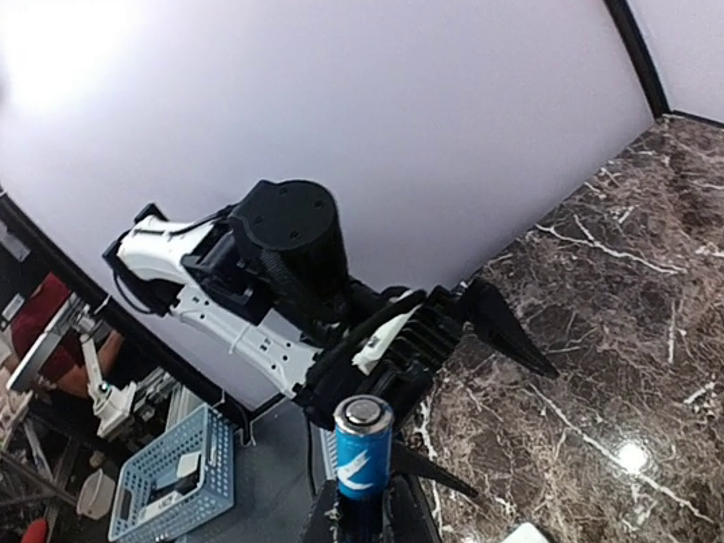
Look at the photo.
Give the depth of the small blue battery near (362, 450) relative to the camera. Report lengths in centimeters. 7.8 cm
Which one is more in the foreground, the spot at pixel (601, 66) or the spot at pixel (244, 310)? The spot at pixel (244, 310)
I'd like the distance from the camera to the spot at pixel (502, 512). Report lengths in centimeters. 43.4 cm
